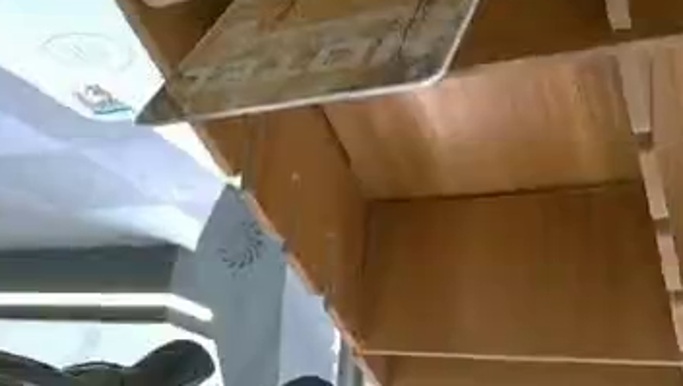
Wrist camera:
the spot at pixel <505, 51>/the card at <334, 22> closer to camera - the card at <334, 22>
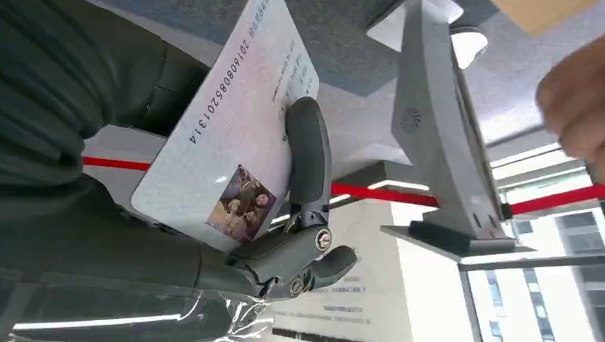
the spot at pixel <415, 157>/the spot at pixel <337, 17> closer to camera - the spot at pixel <415, 157>
